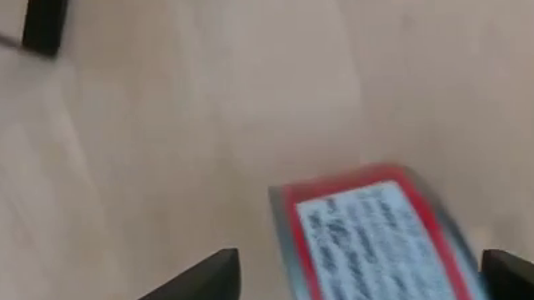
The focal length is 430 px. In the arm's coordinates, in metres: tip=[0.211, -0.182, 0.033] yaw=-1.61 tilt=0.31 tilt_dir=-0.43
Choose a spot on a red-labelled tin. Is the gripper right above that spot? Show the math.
Red-labelled tin: at (395, 295)
Going straight down, the gripper lands at: (362, 267)
Offset right in the image ≈ -0.001 m
Offset up in the image ≈ 0.003 m
Image right, in the arm's axes = (cos(yaw), sin(yaw)) = (cos(-1.61), sin(-1.61)) = (-0.039, -0.999)
Image up, in the arm's axes = (-sin(yaw), cos(yaw)) = (0.999, -0.039)
Move = offset right × image right + offset up × image up = -0.001 × (-0.039, -0.999) + 0.003 × (0.999, -0.039) = (0.003, 0.001) m
Target = tip + move = (0.211, -0.182) + (0.003, 0.001) = (0.214, -0.181) m
Distance to move = √(0.003² + 0.001²) = 0.003 m
Lined up (within 0.02 m)? 0.003 < 0.02, so yes
